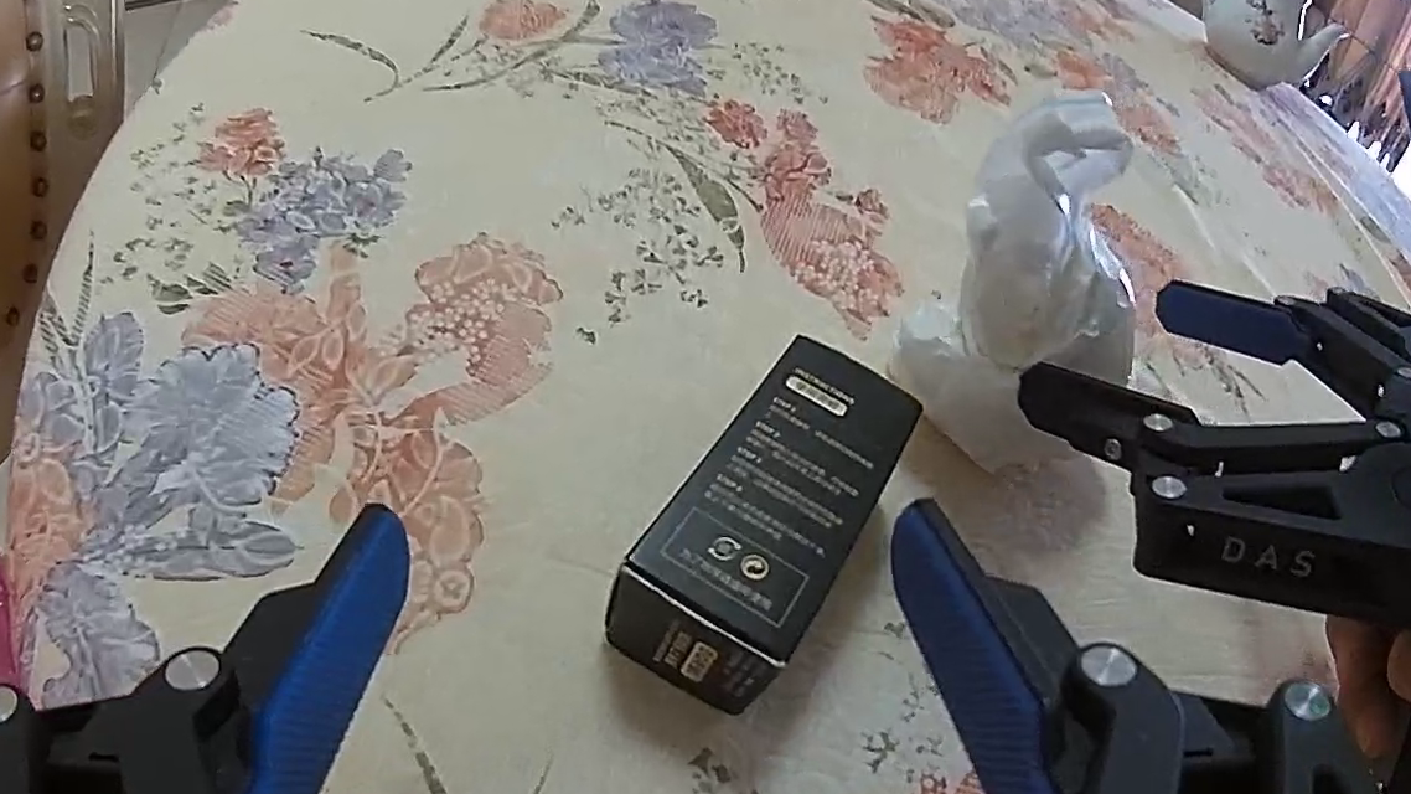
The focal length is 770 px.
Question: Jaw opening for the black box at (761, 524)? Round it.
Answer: Approx. 0.04 m.

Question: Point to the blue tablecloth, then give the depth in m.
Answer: Blue tablecloth not found.

